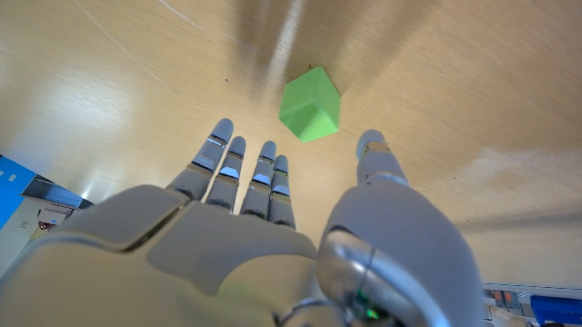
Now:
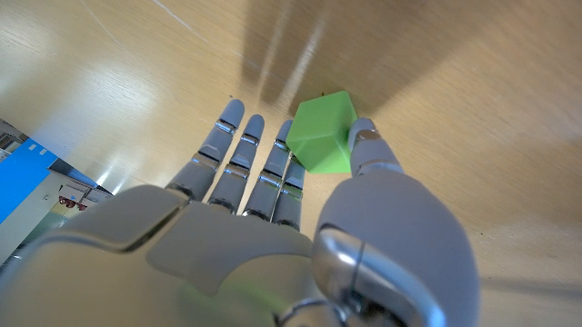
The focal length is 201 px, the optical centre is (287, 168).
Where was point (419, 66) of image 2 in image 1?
[387, 31]
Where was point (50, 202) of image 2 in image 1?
[29, 229]
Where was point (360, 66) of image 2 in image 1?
[340, 37]
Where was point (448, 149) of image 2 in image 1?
[418, 102]
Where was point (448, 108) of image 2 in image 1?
[414, 65]
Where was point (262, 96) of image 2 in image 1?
[255, 76]
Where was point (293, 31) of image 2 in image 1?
[280, 11]
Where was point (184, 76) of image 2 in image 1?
[180, 66]
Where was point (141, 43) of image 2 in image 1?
[137, 37]
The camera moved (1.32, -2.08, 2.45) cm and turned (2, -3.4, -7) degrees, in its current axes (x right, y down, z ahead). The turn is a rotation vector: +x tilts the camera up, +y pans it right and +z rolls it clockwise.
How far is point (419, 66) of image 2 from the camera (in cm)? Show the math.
Match in image 1: (387, 31)
Lens distortion: small, but non-square pixels can throw off triangulation
Depth by eye: about 11.9 cm
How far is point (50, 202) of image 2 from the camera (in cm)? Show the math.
Match in image 1: (29, 229)
Lens distortion: small
Without the rotation = (29, 229) rotated by (-2, 3.4, 7) degrees = (51, 203)
Shift in x = 51 - 50 = 1 px, too small to triangulate
Depth by eye: about 440.5 cm
